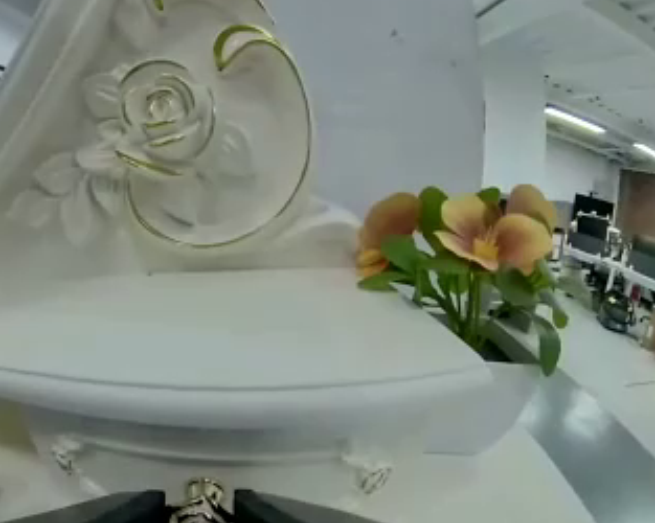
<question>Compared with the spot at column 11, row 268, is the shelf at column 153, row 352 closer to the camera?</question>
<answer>Yes</answer>
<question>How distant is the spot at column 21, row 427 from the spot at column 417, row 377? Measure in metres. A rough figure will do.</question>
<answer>0.24</answer>
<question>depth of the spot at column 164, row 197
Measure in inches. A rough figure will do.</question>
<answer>7</answer>
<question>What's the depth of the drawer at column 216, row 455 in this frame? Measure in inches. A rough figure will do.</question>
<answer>3</answer>
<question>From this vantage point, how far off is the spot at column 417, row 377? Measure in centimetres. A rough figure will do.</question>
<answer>9</answer>
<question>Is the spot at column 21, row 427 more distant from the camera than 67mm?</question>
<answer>Yes</answer>
